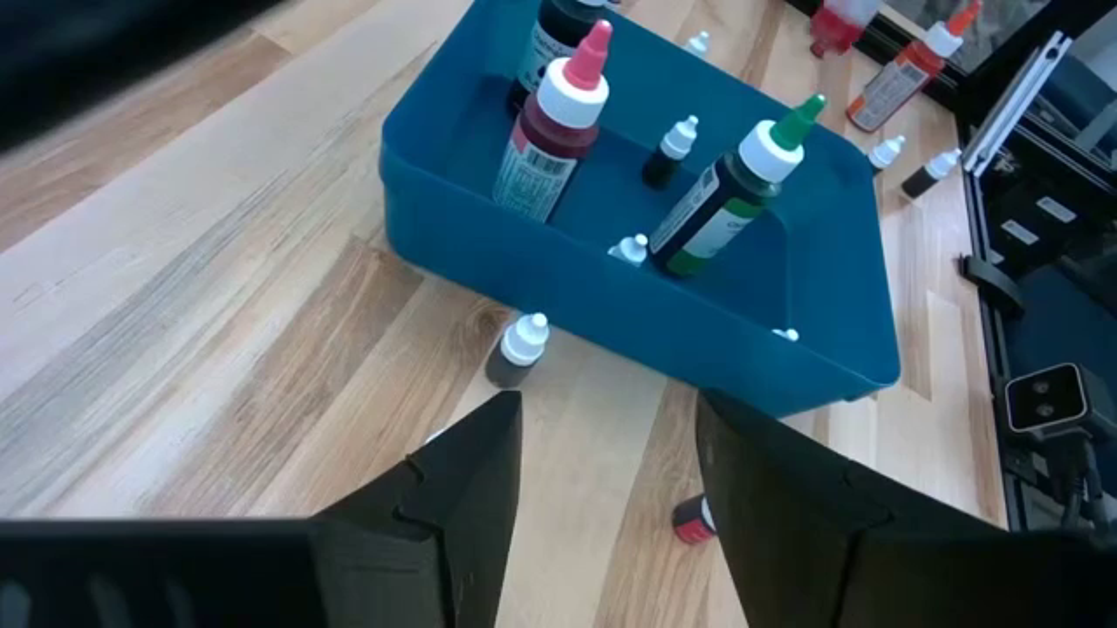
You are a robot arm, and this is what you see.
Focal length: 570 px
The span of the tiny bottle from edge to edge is 18 millimetres.
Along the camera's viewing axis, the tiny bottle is 236 millimetres out.
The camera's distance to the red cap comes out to 221 millimetres.
